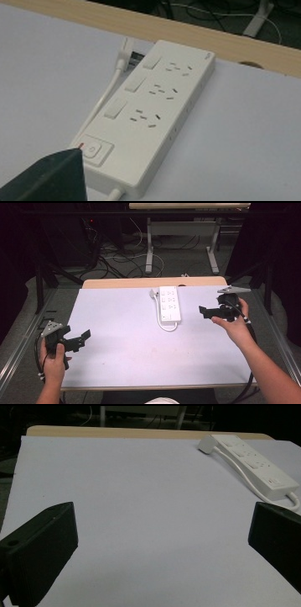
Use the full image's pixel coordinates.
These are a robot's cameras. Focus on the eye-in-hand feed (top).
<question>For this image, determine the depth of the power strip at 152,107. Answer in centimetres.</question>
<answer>31.4 centimetres</answer>
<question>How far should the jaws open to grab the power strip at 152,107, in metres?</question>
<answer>0.091 metres</answer>
